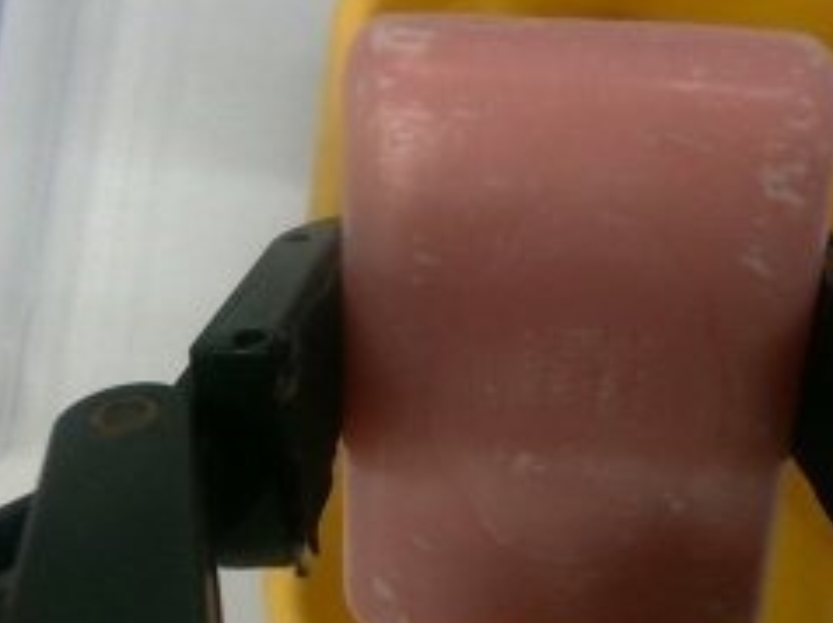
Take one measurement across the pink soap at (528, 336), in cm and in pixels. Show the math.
Physical size ≈ 4.4 cm
Opposite edges: (346, 331), (804, 346)
Apparent size = √((804 - 346)² + (346 - 331)²) = 458 px
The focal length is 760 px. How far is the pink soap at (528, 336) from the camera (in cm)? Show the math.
Distance = focal length × physical size / apparent size = 760 × 4.4 / 458 = 7.3 cm
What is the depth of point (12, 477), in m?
0.164
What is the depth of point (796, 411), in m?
0.076
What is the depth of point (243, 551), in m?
0.067
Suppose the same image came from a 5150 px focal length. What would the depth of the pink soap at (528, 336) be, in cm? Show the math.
Distance = focal length × physical size / apparent size = 5150 × 4.4 / 458 = 49.5 cm
